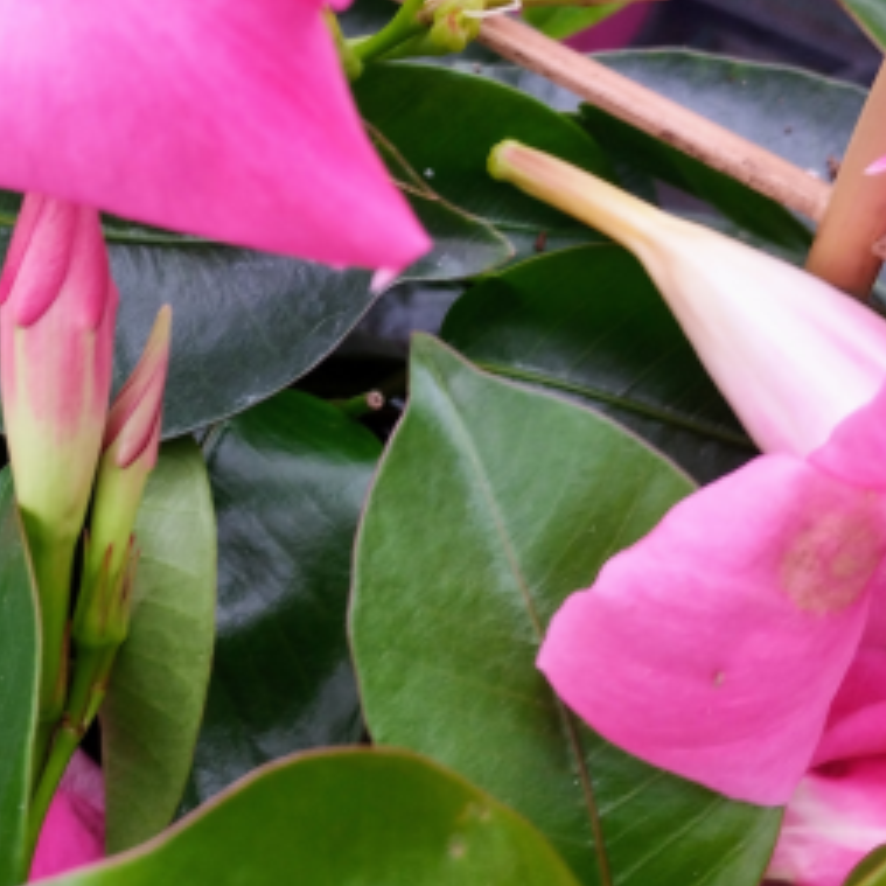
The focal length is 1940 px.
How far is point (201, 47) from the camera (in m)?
0.164
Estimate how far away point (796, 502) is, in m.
0.183
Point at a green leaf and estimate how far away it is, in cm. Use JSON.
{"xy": [485, 625], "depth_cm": 20.7}
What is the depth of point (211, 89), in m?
0.164
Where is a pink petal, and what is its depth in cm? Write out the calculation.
Position in the image: (730, 628)
Opposite edges: (618, 744), (859, 492)
Size in the image = √((859 − 618)² + (744 − 492)²) = 349 px
True size ≈ 3.3 cm
Depth = focal length × true size ÷ size in the image = 1940 × 3.3 ÷ 349 = 18.3 cm
